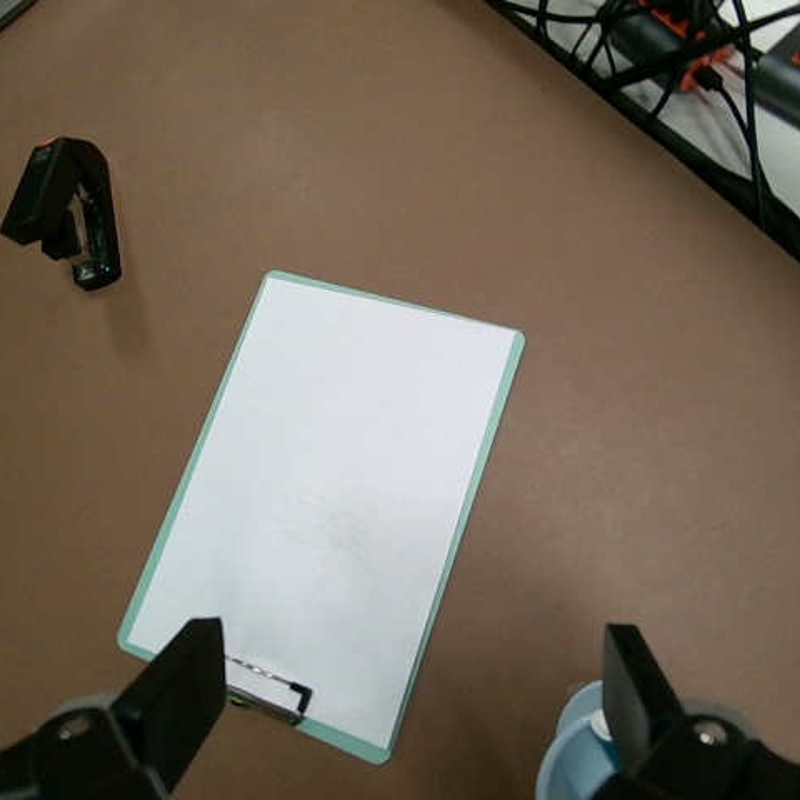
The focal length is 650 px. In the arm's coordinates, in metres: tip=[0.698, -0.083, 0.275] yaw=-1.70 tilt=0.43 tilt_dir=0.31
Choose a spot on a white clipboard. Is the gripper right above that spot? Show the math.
White clipboard: pixel (330, 505)
Where the gripper would land: (522, 600)
Gap right in the image ≈ -0.136 m
Gap up in the image ≈ 0.066 m
Image right, in the arm's axes = (cos(yaw), sin(yaw)) = (cos(-1.70), sin(-1.70)) = (-0.129, -0.992)
Image up, in the arm's axes = (-sin(yaw), cos(yaw)) = (0.992, -0.129)
Move = gap right · image right + gap up · image up = -0.136 · (-0.129, -0.992) + 0.066 · (0.992, -0.129) = (0.083, 0.126) m
New position = tip + move = (0.698, -0.083) + (0.083, 0.126) = (0.781, 0.043) m
Distance to move = √(0.083² + 0.126²) = 0.151 m
Lined up (within 0.02 m)? 0.151 ≥ 0.02, so no
